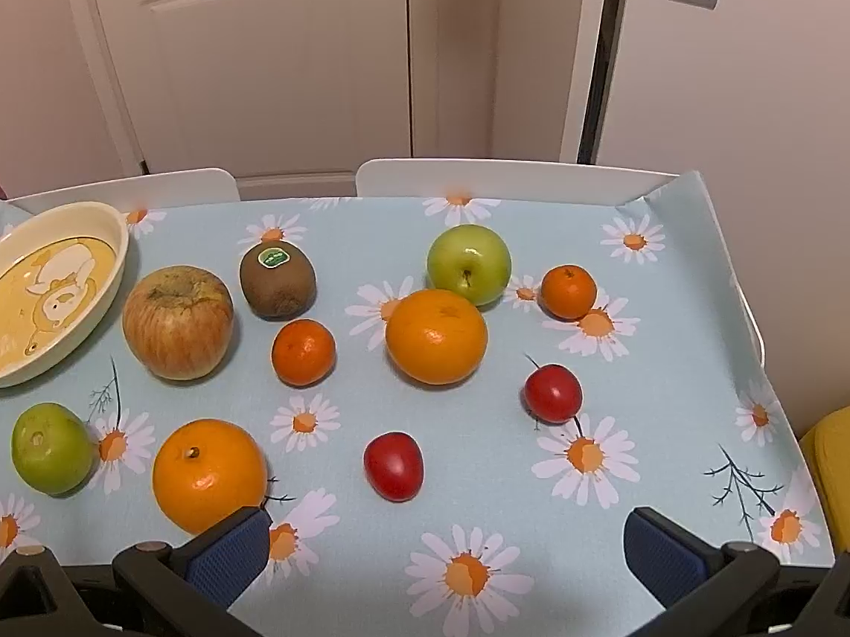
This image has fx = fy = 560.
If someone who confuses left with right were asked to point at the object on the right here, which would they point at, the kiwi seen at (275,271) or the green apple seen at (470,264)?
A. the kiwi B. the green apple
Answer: A
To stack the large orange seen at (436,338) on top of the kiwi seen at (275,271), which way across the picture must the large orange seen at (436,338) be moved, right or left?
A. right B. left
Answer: B
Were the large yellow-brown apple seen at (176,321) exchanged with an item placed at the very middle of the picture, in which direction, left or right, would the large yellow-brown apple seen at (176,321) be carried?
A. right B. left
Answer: A
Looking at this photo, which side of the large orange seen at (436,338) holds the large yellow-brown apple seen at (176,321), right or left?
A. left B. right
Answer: A
